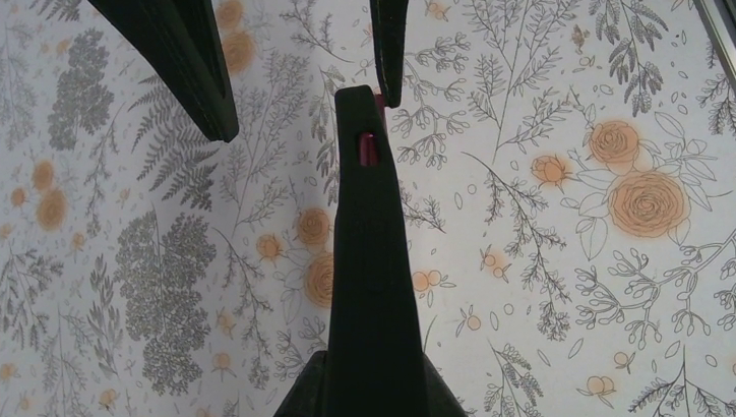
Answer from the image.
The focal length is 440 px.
(1) Estimate the distance from the camera to the spot at pixel [636, 357].
1: 242 millimetres
2: 119 millimetres
Solution: 1
(2) Say whether the spot at pixel [136, 265] is located less than 200 millimetres from the camera that shot this.
1: No
2: Yes
Solution: 1
(3) Depth check: which is nearer the camera, the spot at pixel [465, 232] or the spot at pixel [90, 320]?
1: the spot at pixel [90, 320]
2: the spot at pixel [465, 232]
Solution: 2
